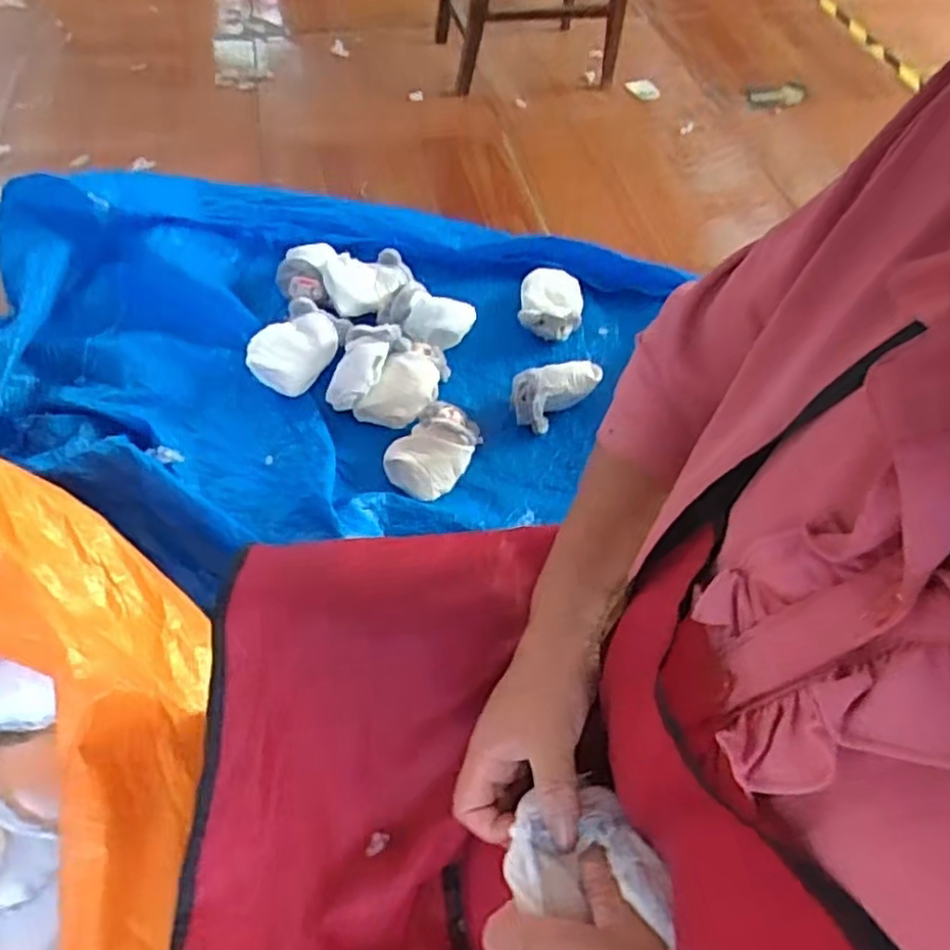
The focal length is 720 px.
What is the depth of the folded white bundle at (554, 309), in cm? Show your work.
Edge pixels: (550, 267), (550, 341)
Real size ≈ 14.1 cm
Size in the image = 341 − 267 = 74 px
Distance = focal length × real size / size in the image = 720 × 14.1 / 74 = 137.2 cm
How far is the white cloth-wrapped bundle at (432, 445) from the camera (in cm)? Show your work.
Edge pixels: (466, 413), (394, 486)
Real size ≈ 16.6 cm
Size in the image = √((466 − 394)² + (486 − 413)²) = 103 px
Distance = focal length × real size / size in the image = 720 × 16.6 / 103 = 116.0 cm
